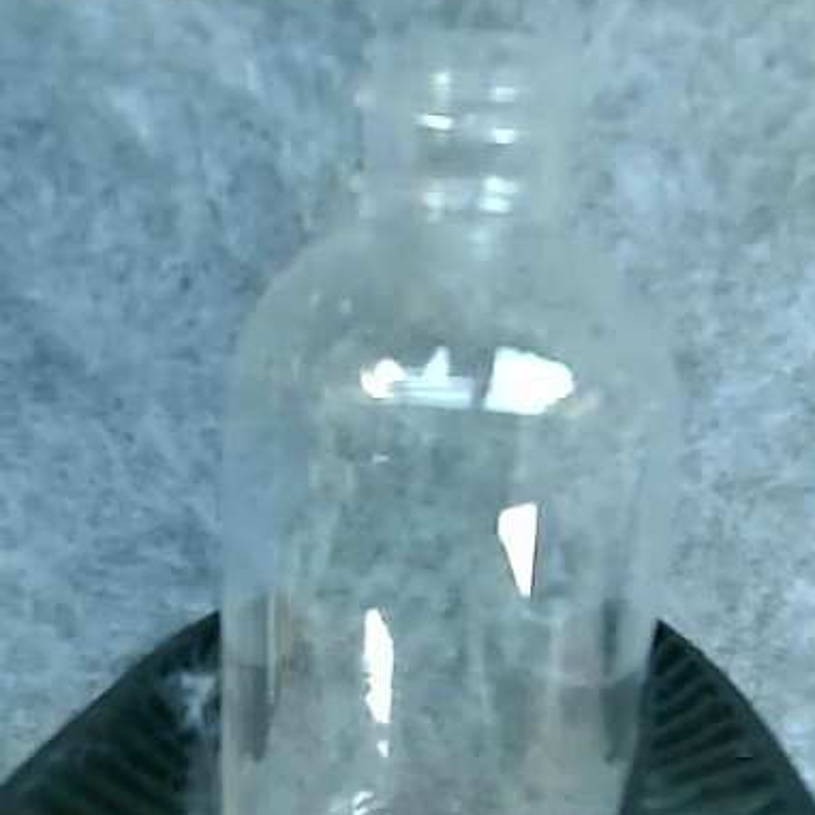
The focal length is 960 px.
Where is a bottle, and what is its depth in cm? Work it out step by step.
Location: (452, 405)
Opposite edges: (224, 495), (669, 501)
Apparent size = √((669 - 224)² + (501 - 495)²) = 445 px
Physical size ≈ 5.0 cm
Distance from the camera = focal length × physical size / apparent size = 960 × 5.0 / 445 = 10.8 cm
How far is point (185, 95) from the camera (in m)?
0.10
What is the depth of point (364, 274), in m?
0.10
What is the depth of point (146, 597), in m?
0.11
